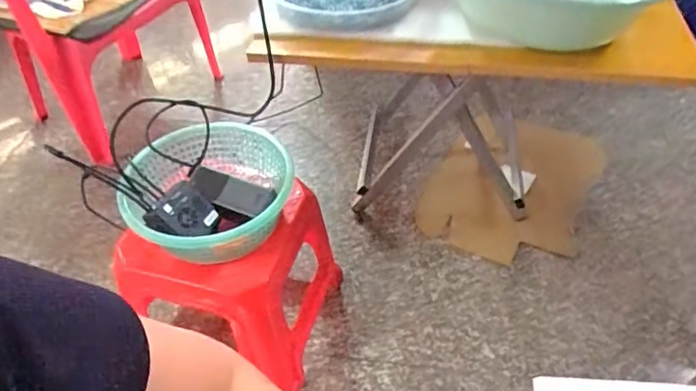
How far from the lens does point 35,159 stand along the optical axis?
146.7cm

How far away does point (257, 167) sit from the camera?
2.980 feet

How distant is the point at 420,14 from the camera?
82.9cm

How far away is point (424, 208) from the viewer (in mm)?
1251

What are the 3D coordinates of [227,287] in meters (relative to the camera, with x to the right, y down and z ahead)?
(-0.169, 0.130, 0.758)

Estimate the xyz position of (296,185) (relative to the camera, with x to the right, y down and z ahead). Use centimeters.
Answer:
(-8.7, -1.6, 91.1)

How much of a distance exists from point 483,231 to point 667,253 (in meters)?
0.363

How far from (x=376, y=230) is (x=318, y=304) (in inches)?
9.52

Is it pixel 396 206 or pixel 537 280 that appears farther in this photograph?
pixel 396 206

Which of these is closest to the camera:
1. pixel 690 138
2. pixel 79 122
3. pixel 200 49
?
pixel 79 122

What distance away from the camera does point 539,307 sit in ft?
3.419

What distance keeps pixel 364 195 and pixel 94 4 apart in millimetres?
791

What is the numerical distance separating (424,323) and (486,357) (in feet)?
0.409

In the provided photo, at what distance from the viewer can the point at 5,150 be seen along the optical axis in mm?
1500

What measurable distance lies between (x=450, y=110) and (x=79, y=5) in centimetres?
90.2

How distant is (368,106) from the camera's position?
147.4 centimetres

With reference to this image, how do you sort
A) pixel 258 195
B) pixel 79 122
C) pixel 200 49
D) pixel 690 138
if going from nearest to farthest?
pixel 258 195 → pixel 79 122 → pixel 690 138 → pixel 200 49

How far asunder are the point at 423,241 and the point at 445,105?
0.318 meters

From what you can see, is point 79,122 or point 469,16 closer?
point 469,16

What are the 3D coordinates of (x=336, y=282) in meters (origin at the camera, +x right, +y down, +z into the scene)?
(-0.024, 0.178, 1.110)

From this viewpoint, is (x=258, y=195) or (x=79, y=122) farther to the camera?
(x=79, y=122)

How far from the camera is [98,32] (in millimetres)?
1311

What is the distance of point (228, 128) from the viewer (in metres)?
0.862
